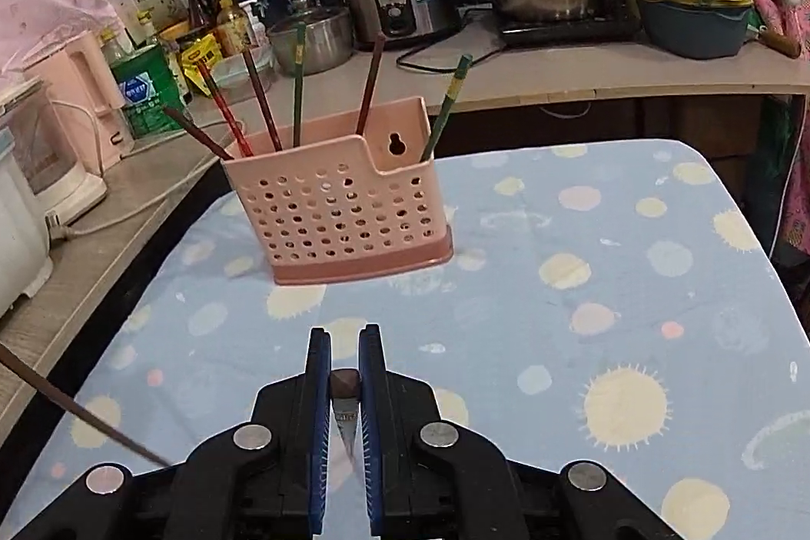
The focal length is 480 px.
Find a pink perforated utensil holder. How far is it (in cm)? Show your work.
Position in the image: (341, 207)
Opposite edges: (249, 220), (437, 177)
Size in the image = sqrt((437 - 249)**2 + (220 - 177)**2) = 193 px
Physical size ~ 18.4 cm
Depth = focal length * physical size / size in the image = 480 * 18.4 / 193 = 45.8 cm
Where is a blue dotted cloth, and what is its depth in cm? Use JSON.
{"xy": [610, 315], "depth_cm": 33.8}
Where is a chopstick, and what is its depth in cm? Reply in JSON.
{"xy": [435, 134], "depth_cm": 37.8}
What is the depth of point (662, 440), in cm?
24.0
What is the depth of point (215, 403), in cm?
38.4
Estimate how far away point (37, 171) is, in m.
0.712
